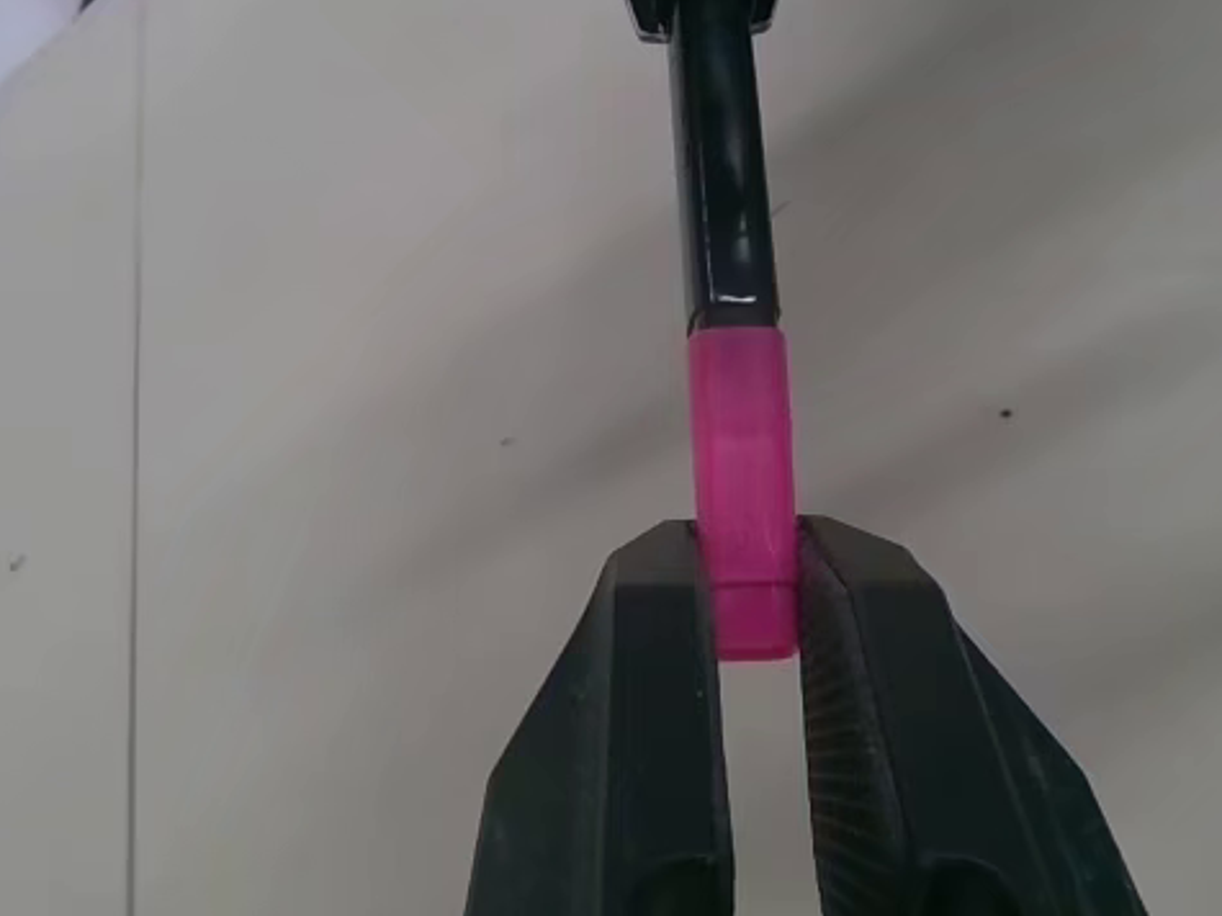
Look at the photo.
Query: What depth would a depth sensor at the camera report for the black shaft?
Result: Around 10.9cm.
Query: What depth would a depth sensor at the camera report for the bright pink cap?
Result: Around 9.9cm.
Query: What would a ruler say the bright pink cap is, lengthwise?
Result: Around 3.3cm.
